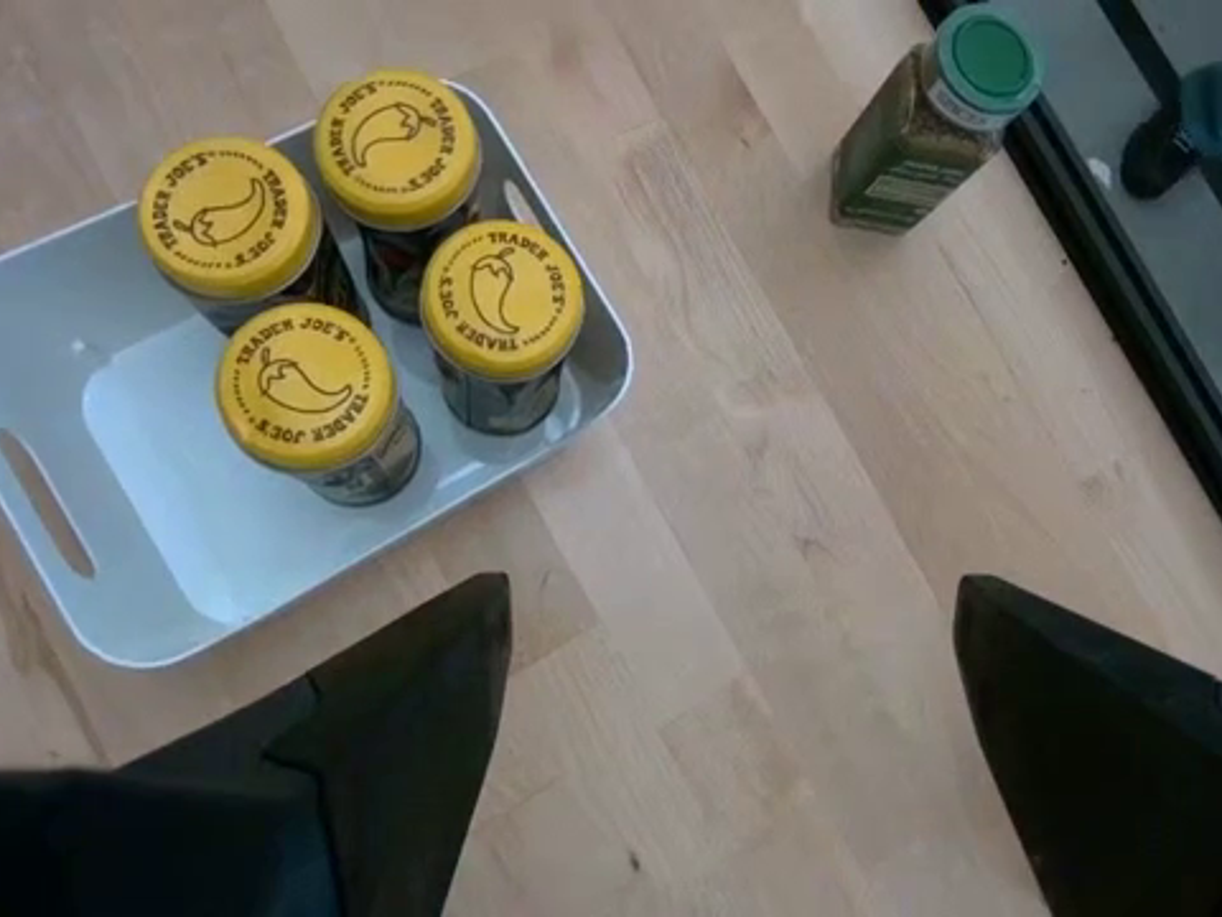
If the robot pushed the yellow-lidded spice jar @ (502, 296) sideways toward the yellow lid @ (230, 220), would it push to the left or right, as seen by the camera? Left
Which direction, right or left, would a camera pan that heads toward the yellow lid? Left
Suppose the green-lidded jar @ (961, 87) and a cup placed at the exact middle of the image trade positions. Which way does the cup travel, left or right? Right
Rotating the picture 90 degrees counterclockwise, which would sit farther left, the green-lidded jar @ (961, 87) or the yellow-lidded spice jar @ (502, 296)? The green-lidded jar
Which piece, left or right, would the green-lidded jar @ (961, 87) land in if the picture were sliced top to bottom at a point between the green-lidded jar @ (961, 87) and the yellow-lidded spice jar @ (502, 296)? Right
